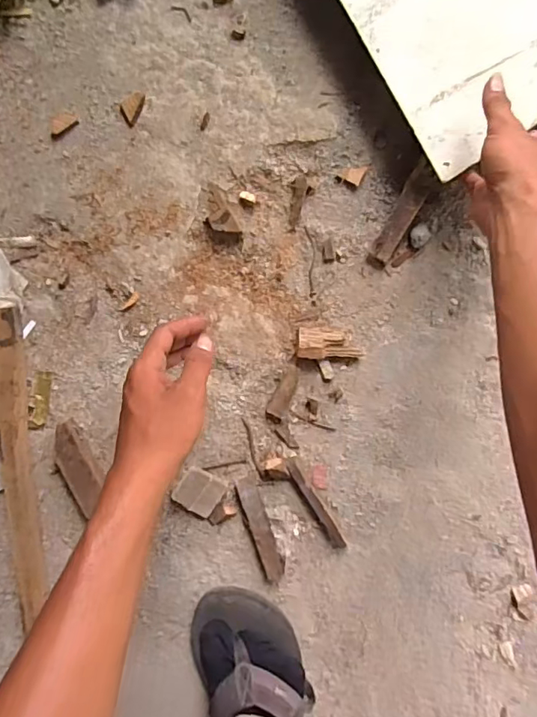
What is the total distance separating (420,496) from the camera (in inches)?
23.62

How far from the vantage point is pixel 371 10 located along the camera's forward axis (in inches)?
17.57

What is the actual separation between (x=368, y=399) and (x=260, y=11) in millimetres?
407

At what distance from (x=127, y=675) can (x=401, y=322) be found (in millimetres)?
494

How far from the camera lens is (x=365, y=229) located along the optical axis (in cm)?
53.9

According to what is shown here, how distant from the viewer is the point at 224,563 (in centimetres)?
59.4

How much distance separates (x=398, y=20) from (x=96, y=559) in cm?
49.5

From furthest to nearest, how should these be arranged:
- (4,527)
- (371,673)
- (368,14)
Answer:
(371,673) > (4,527) > (368,14)

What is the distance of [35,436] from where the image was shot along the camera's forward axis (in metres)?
0.547

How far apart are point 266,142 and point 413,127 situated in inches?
5.52

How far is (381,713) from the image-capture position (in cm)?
65.5

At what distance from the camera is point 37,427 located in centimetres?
54.6

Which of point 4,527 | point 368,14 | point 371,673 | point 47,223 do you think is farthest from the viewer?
point 371,673

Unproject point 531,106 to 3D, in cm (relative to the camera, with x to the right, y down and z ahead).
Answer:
(24.2, -23.4, 47.3)

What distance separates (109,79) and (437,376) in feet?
1.490

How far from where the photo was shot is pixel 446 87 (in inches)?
18.43

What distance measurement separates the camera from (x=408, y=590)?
62.5cm

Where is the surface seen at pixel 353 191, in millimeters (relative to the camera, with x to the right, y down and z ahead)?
(88, -175, 531)

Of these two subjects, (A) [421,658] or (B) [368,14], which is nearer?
(B) [368,14]

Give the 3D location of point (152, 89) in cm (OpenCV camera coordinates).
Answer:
(-11.4, -26.4, 48.2)

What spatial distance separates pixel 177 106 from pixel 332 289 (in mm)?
243

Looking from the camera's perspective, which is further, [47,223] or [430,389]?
[430,389]

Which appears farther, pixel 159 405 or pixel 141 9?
pixel 141 9
